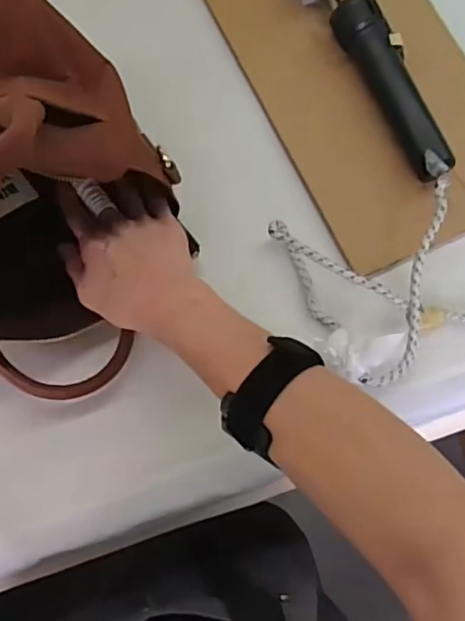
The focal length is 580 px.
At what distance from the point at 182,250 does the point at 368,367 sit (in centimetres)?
15.7

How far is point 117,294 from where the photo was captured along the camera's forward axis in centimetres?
36.7

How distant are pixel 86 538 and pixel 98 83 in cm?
30.8

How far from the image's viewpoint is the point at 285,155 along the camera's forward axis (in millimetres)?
490

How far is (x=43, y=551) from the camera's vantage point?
0.388 meters

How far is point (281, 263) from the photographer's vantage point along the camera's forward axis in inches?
18.26

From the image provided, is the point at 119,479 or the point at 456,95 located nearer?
the point at 119,479

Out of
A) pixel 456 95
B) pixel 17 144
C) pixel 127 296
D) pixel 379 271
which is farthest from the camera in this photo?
pixel 456 95

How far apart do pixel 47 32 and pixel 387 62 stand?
270 millimetres

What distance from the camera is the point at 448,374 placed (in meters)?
0.477

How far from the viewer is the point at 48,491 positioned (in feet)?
1.294

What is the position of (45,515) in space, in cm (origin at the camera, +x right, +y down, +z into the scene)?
(-13.0, 14.3, 39.2)

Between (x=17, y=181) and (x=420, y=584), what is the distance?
1.231ft

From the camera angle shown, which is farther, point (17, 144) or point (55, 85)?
point (55, 85)

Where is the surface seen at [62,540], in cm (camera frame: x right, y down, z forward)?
(-11.8, 16.0, 39.1)

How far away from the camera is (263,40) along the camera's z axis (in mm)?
524

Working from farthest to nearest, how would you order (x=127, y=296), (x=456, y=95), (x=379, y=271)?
(x=456, y=95) > (x=379, y=271) > (x=127, y=296)

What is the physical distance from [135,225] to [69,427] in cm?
14.9

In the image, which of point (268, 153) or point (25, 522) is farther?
point (268, 153)

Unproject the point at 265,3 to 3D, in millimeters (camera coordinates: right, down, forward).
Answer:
(28, -271, 531)

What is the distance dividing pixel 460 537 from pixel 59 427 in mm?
271

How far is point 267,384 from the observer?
0.306 m

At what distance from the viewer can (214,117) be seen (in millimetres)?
514
